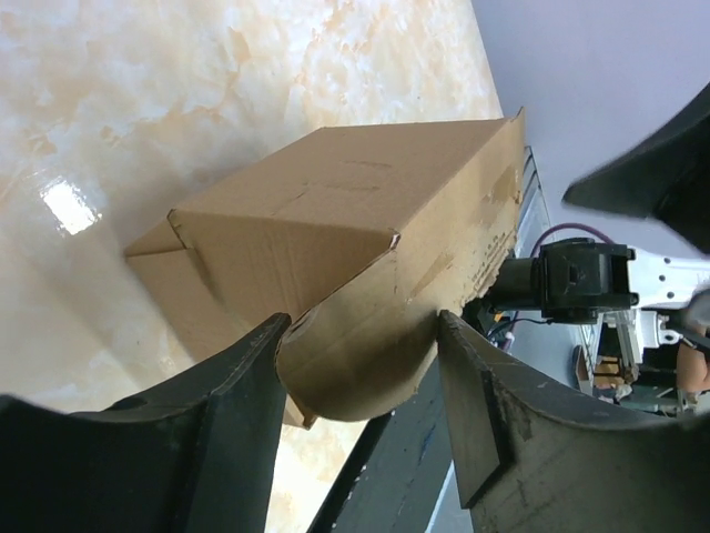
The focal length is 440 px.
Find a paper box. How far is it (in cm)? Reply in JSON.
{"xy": [355, 212], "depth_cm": 13.0}
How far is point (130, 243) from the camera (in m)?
0.21
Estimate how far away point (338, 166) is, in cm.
17.7
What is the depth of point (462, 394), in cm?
11.1
